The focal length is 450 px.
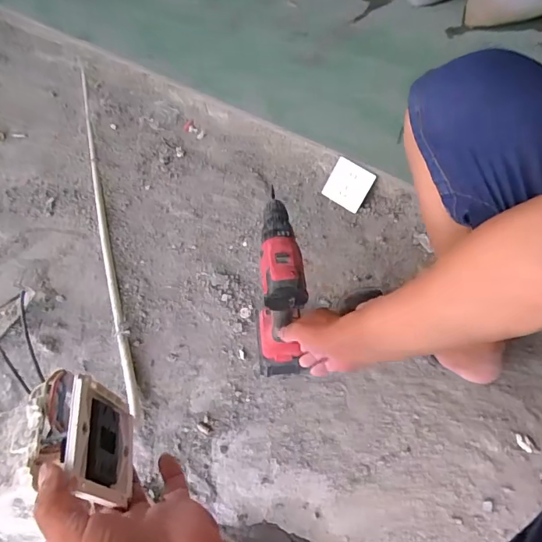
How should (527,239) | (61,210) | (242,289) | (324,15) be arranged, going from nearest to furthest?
(527,239) → (242,289) → (61,210) → (324,15)

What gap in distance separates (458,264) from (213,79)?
2.779 feet

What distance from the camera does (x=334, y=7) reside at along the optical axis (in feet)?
4.065

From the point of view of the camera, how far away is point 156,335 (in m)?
0.778

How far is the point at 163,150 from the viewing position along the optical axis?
1.031 metres

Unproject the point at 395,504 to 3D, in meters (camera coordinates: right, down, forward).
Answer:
(0.172, 0.321, 0.628)

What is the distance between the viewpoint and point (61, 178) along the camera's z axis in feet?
3.275

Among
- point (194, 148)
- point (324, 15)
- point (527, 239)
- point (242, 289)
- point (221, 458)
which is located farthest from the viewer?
point (324, 15)

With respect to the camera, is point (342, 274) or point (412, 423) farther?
point (342, 274)

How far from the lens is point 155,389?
28.79 inches

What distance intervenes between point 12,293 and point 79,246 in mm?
150

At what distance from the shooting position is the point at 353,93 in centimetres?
103.0

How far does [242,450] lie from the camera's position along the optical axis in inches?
26.55

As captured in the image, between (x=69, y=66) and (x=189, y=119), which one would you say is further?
(x=69, y=66)

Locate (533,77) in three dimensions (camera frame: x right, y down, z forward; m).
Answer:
(0.206, -0.152, 0.353)

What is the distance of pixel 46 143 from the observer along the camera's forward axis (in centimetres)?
106.7

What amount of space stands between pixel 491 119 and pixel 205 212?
0.661 metres

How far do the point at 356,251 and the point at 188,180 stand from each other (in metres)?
0.403

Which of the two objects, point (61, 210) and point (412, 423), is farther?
point (61, 210)

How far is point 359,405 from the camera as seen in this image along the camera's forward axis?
70.3cm

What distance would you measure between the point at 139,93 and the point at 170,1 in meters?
0.316

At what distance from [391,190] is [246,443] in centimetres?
54.9

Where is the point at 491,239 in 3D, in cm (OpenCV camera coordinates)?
(17.4, -2.5, 35.7)
